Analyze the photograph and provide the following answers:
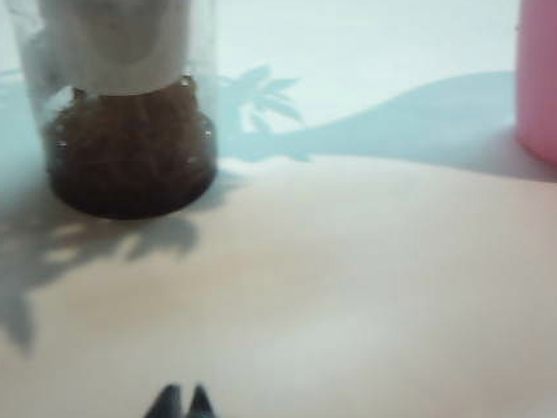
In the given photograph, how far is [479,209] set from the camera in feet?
1.096

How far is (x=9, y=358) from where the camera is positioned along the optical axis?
24.1cm

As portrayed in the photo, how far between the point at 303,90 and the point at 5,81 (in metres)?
0.217

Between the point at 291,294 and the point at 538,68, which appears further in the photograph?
the point at 538,68

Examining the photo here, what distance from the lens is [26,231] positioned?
298 millimetres

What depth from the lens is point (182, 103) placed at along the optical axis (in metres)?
0.294

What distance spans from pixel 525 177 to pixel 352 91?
0.436 ft

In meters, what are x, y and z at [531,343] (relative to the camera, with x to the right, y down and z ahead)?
(0.109, 0.058, 0.267)

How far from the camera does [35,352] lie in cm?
24.5

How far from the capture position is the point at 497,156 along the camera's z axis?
37.5 cm

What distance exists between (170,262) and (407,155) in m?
0.168

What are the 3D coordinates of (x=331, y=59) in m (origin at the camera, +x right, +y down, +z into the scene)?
(0.043, -0.121, 0.470)

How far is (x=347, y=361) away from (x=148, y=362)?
8.2cm

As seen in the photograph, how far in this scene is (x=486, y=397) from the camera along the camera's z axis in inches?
9.63

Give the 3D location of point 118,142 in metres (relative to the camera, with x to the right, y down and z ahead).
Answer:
(-0.079, -0.033, 0.286)

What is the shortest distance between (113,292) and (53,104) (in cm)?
9.7

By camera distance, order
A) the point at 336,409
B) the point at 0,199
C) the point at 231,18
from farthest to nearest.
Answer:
the point at 231,18
the point at 0,199
the point at 336,409

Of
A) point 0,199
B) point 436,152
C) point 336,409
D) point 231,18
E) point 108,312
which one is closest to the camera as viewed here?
point 336,409

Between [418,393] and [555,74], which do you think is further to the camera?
[555,74]

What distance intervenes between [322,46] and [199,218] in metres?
0.236

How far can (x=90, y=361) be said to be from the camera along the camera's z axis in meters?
0.243

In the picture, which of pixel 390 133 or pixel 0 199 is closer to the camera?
pixel 0 199

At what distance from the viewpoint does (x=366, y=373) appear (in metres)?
0.249
